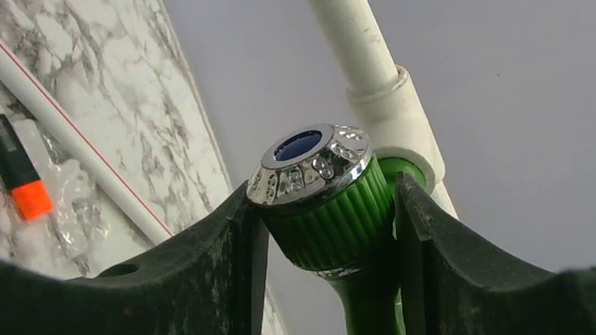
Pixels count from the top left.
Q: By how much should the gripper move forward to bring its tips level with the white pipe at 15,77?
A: 23.3cm
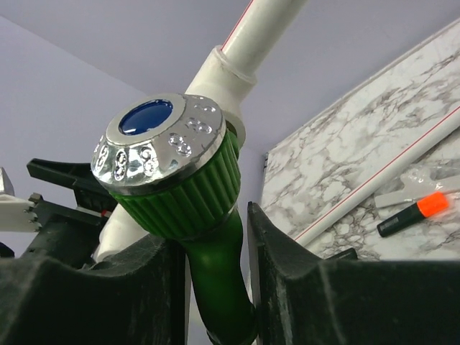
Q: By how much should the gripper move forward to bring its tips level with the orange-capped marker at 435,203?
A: 14.0cm
